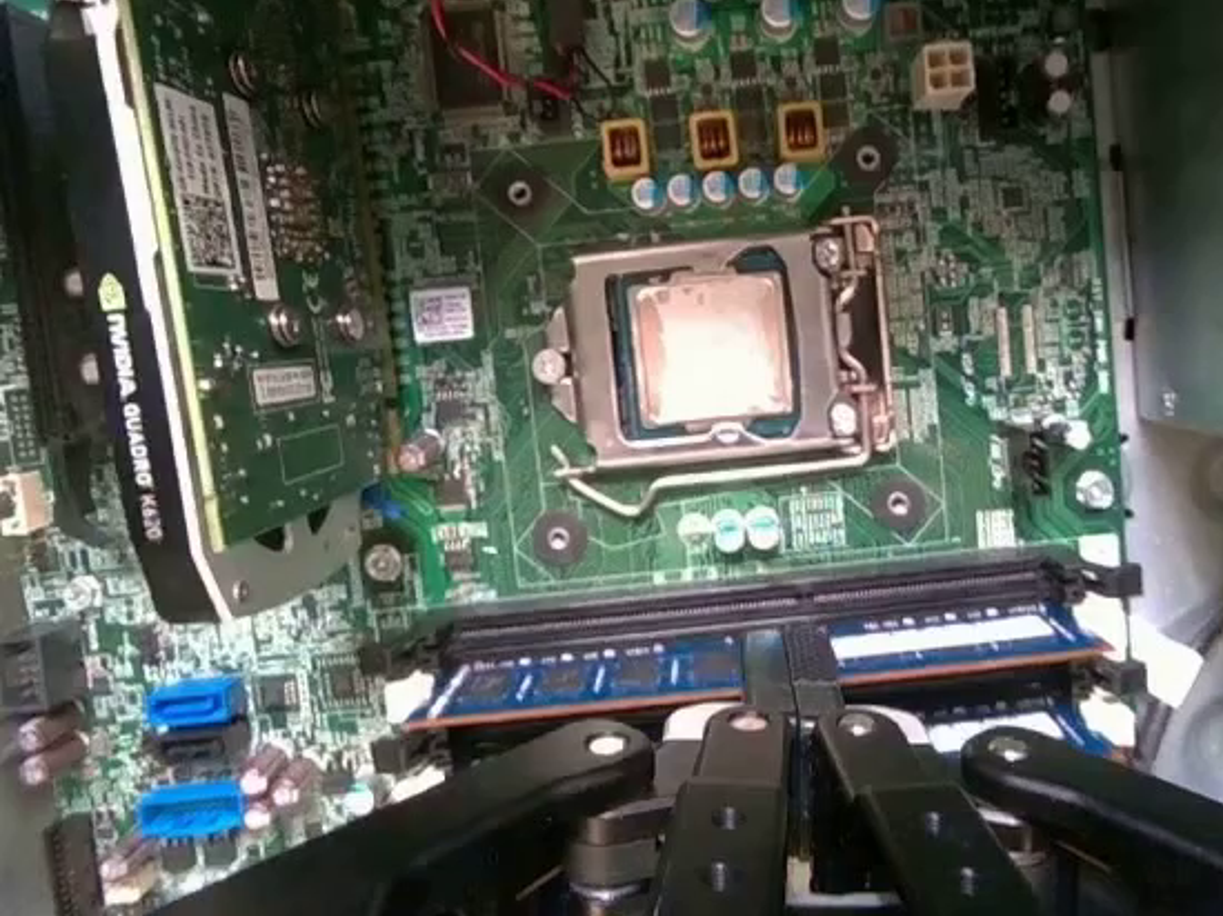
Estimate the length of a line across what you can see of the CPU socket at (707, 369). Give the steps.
Physical size ≈ 7.2 cm
Edges: (552, 391), (885, 345)
Size in pixels = sqrt((885 - 552)^2 + (391 - 345)^2) = 336 px
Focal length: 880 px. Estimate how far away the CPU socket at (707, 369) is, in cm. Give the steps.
Distance from the camera = focal length * physical size / size in pixels = 880 * 7.2 / 336 = 18.9 cm
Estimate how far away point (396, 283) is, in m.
0.190
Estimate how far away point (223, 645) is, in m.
0.195
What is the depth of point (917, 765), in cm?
10.6
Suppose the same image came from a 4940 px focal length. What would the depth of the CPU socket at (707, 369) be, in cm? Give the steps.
Distance from the camera = focal length * physical size / size in pixels = 4940 * 7.2 / 336 = 105.9 cm
